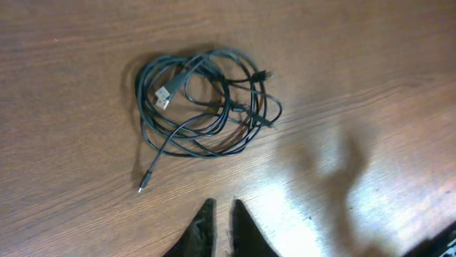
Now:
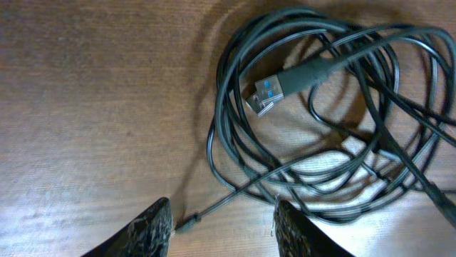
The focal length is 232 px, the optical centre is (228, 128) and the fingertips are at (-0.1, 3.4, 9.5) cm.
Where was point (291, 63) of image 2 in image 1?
[170, 80]
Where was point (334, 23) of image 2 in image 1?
[181, 57]
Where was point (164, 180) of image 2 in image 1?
[126, 160]
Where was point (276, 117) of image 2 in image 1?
[175, 108]
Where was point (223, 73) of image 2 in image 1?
[138, 93]
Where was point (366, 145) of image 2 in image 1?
[223, 108]
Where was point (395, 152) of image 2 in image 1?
[240, 107]
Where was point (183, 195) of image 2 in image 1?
[140, 167]
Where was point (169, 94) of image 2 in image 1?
[115, 112]
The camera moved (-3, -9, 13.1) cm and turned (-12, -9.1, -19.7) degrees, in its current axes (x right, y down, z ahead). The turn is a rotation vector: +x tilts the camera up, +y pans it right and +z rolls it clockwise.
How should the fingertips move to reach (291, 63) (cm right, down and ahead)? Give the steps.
Match in image 1: (170, 80)
Lens distortion: small
Corrected for the turn = (170, 80) rotated by (12, 9.1, 19.7) degrees = (234, 17)
Shift in x = 234 - 291 = -57 px
Pixels from centre = 234 - 228 = 6 px
Depth = (focal length * move right - pixels from centre * move ahead) / shift = (232 * (-3) - 6 * 13.1) / (-57) = (-696 - 78.6) / (-57) = -774.6 / (-57) = 13.6 cm
Right of the camera = (x - centre x) * depth / focal length = (291 - 228) * 13.6 / 232 = 3.7 cm
Down from the camera = (y - centre y) * depth / focal length = (63 - 128) * 13.6 / 232 = -3.8 cm
From the fingertips = (right, down, depth) - fingertips = (3.7, -3.8, 13.6) - (-0.1, 3.4, 9.5) = (3.8, -7.2, 4.1) cm
If I closed now, would that point be between the fingertips? no
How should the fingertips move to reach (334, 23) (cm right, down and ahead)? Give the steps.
Match in image 1: (181, 57)
Lens distortion: small
Corrected for the turn = (181, 57) rotated by (12, 9.1, 19.7) degrees = (253, -5)
Shift in x = 253 - 334 = -81 px
Pixels from centre = 253 - 228 = 25 px
Depth = (focal length * move right - pixels from centre * move ahead) / shift = (232 * (-3) - 25 * 13.1) / (-81) = (-696 - 327.5) / (-81) = -1023.5 / (-81) = 12.6 cm
Right of the camera = (x - centre x) * depth / focal length = (334 - 228) * 12.6 / 232 = 5.8 cm
Down from the camera = (y - centre y) * depth / focal length = (23 - 128) * 12.6 / 232 = -5.7 cm
From the fingertips = (right, down, depth) - fingertips = (5.8, -5.7, 12.6) - (-0.1, 3.4, 9.5) = (5.9, -9.1, 3.1) cm
If I closed now, would that point be between the fingertips? no
